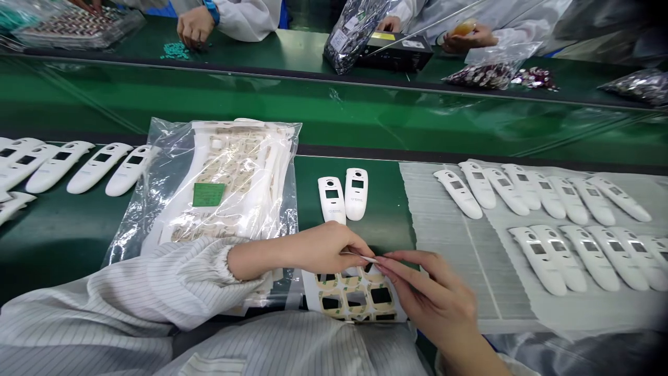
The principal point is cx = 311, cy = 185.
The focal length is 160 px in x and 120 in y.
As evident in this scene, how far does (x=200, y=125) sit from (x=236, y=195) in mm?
177

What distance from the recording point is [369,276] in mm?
213

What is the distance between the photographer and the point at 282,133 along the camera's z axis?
32.9 cm

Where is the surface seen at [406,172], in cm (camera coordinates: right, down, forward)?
(19.9, -3.6, 34.1)

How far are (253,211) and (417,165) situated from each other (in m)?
0.360

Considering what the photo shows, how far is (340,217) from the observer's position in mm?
287

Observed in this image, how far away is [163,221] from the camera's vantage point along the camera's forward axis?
0.819 feet

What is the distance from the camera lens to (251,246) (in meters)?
0.182

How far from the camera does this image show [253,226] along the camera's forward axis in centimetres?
25.9

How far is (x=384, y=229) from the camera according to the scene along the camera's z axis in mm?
294

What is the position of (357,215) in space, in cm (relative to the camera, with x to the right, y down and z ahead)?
(8.2, 7.1, 29.0)

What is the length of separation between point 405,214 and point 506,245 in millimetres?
179

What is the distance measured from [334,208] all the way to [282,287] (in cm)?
17.6

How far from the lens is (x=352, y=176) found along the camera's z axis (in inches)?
12.50

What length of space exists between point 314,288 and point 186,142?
1.331 feet

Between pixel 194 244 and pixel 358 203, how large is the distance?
0.246 meters

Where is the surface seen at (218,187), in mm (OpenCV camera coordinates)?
(-156, 3, 271)

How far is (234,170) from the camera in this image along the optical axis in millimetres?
290
